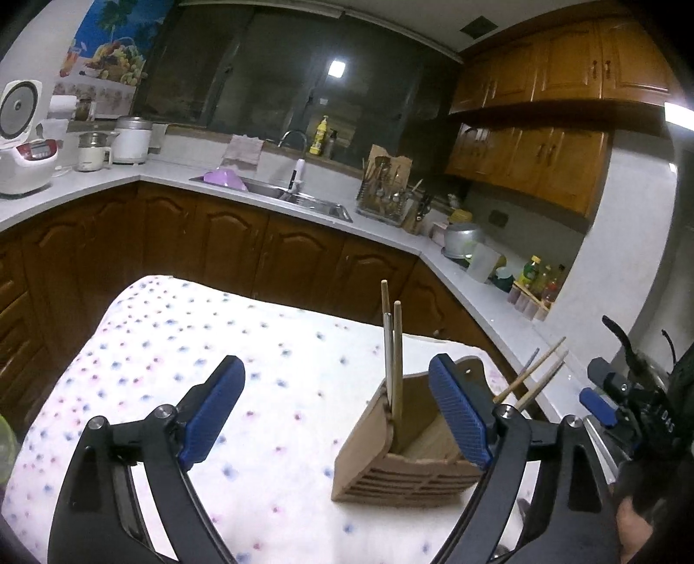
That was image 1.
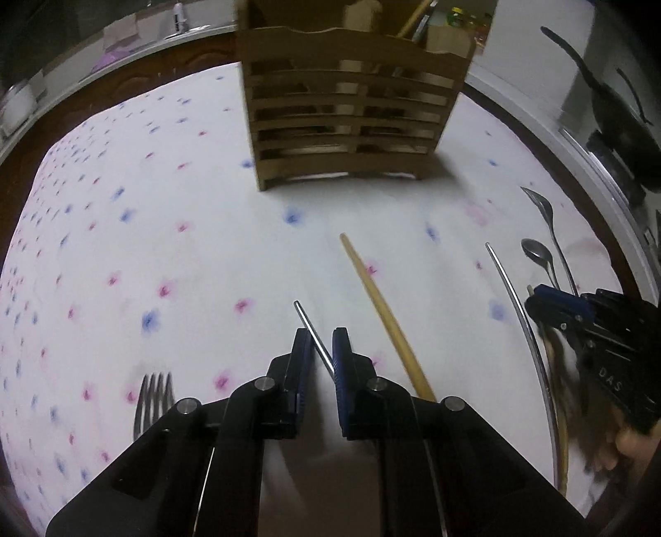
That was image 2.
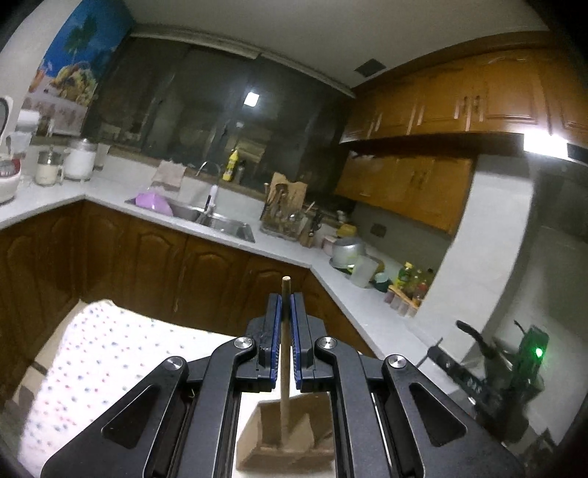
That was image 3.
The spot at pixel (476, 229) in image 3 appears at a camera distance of 682 mm.
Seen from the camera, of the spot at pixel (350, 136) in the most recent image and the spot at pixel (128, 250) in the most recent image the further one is the spot at pixel (350, 136) in the most recent image.
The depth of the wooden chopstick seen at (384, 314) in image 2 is 136 mm.
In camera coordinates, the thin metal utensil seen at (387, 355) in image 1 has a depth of 174 mm.
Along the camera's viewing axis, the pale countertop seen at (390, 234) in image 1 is 1309 mm out.
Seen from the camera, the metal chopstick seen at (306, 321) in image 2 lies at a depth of 131 mm.
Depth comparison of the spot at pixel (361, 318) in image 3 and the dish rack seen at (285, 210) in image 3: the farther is the dish rack seen at (285, 210) in image 3.
